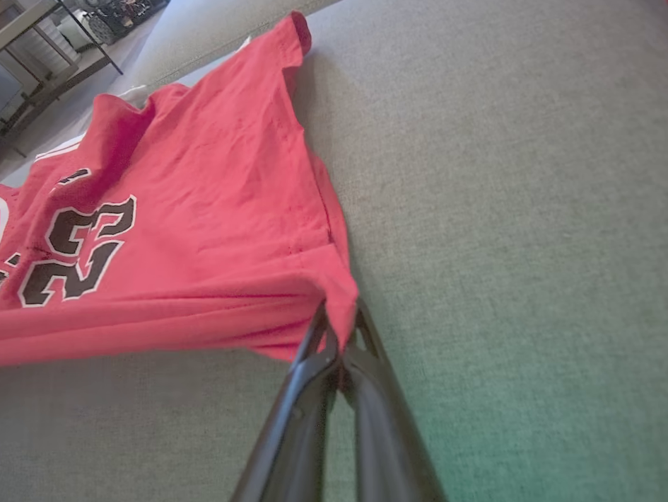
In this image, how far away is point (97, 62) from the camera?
2.145 meters

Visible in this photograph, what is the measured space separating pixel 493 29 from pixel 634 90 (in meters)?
0.097

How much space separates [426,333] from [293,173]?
0.370 ft

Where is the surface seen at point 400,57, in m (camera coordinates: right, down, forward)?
(0.044, -0.128, 0.239)

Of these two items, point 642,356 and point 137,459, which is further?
point 137,459

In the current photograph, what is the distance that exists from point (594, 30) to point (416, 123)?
10.9 centimetres

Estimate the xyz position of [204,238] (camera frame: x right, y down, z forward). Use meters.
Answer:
(-0.072, -0.007, 0.197)

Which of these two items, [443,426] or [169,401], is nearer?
[443,426]

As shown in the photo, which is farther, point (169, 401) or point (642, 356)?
point (169, 401)

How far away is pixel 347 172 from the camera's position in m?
0.198

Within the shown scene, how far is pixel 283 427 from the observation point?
0.206 ft

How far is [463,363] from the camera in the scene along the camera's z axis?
0.131 m

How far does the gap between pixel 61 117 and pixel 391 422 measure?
2708 millimetres

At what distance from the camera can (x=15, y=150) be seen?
207.0cm

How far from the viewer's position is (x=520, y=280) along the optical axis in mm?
138

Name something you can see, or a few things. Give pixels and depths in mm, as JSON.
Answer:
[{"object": "dark metal-framed rack", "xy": [4, 40], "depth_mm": 1739}]

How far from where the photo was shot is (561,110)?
0.169 m

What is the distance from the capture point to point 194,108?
0.922 feet
